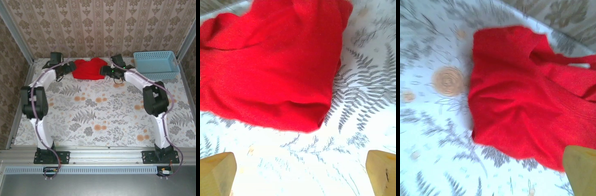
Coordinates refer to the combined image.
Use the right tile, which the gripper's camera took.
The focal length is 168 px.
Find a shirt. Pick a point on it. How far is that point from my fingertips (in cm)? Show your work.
Where the fingertips would meet: pixel (480, 154), depth ≈ 9.4 cm
Shirt: pixel (531, 101), depth ≈ 19.2 cm
Forward = object depth - fingertip depth = 19.2 - 9.4 = 9.8 cm
Right of the fingertips ≈ 6.1 cm
Down from the fingertips ≈ -2.5 cm
Total distance = √(forward² + right² + down²) = √(9.8² + 6.1² + (-2.5)²) = 11.8 cm
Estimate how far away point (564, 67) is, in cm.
20.2
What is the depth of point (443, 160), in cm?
19.4
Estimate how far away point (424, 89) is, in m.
0.201
